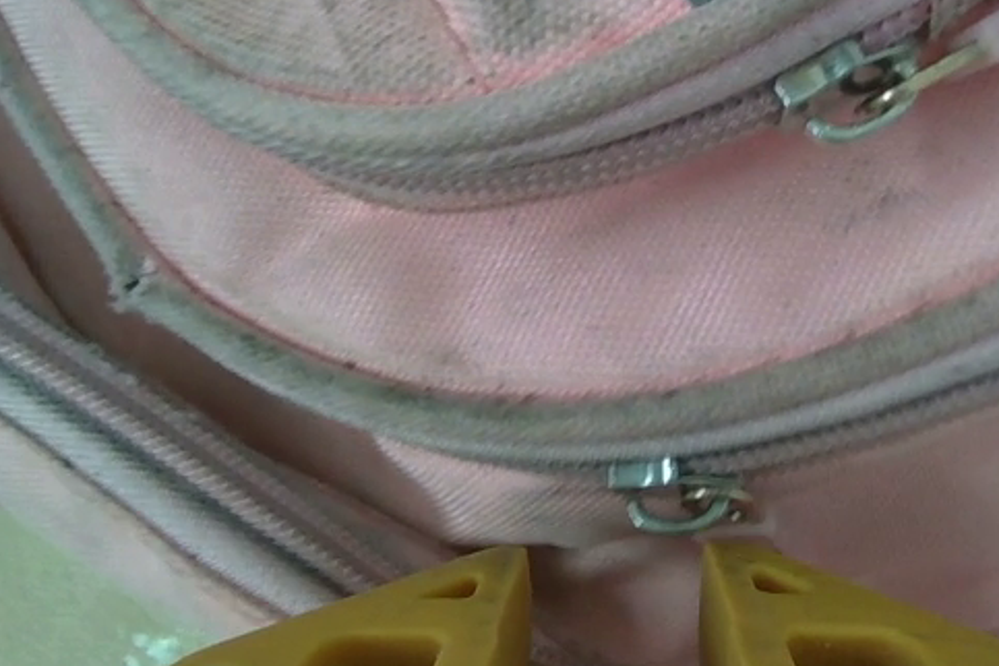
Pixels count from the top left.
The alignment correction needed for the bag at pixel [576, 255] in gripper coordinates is 5 millimeters to the left and 35 millimeters up.
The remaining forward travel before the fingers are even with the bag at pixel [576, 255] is 15 millimeters.
